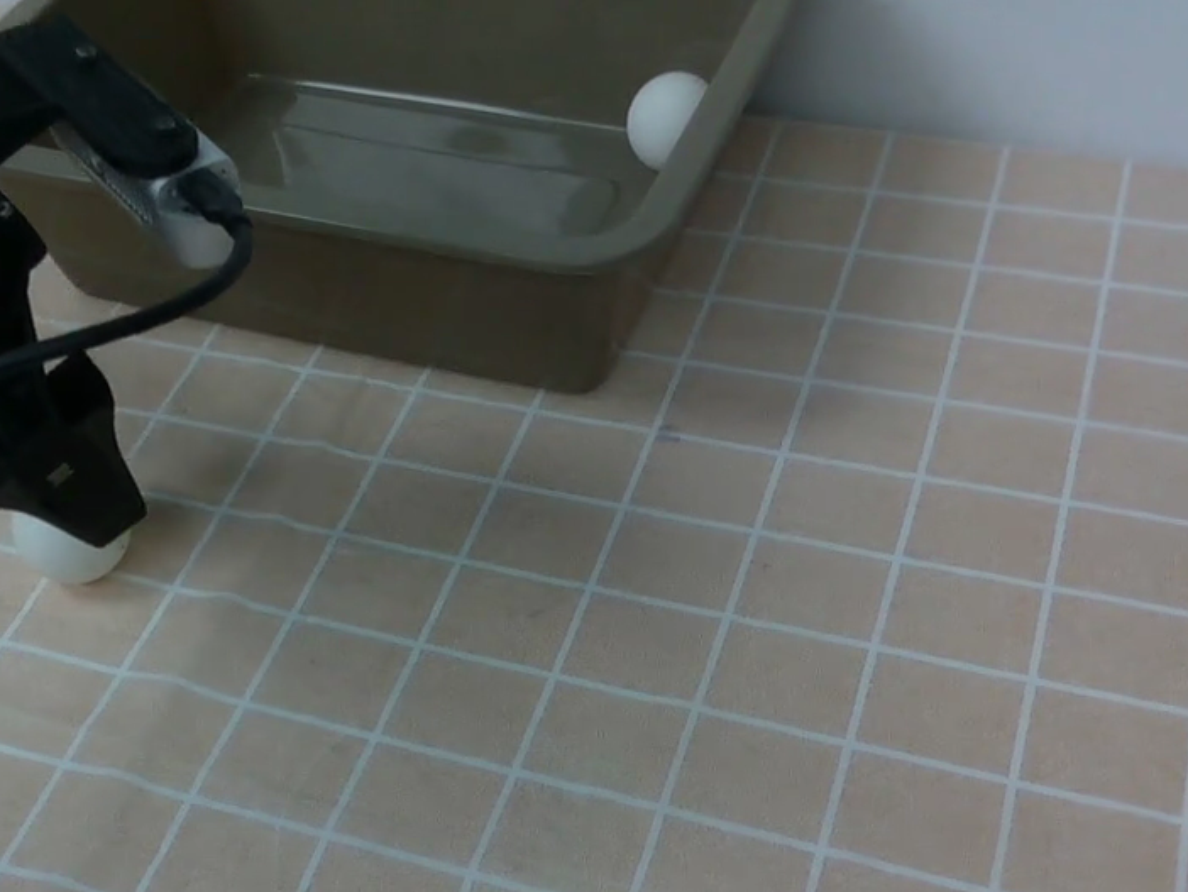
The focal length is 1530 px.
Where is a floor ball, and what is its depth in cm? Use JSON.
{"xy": [68, 552], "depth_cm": 53.1}
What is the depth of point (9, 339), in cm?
44.5
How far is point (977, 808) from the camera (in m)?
0.45
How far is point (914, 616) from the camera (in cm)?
50.1
